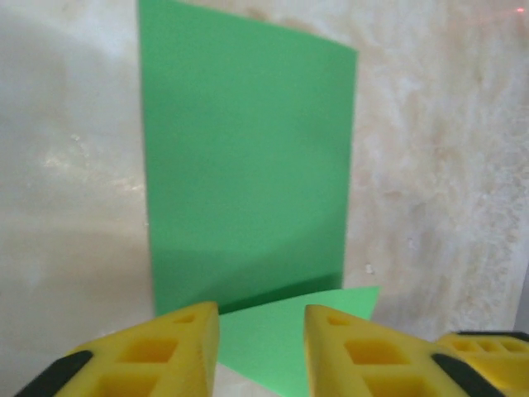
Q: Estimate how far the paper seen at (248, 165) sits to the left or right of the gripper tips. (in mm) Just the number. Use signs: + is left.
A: 5
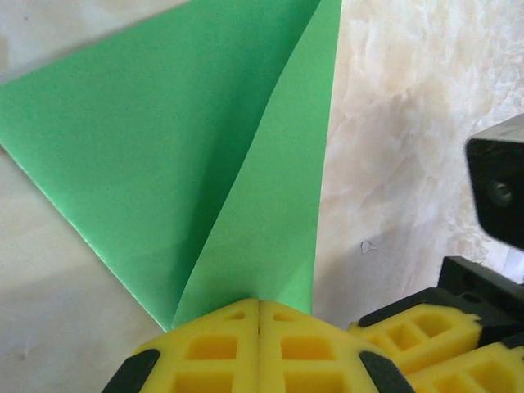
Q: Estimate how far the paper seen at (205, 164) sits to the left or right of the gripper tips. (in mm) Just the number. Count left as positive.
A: 13
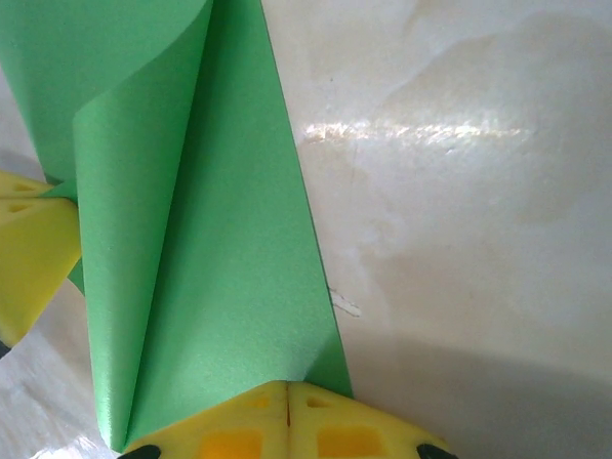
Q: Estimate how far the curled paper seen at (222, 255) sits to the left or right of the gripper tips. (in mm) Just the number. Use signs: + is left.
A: 14
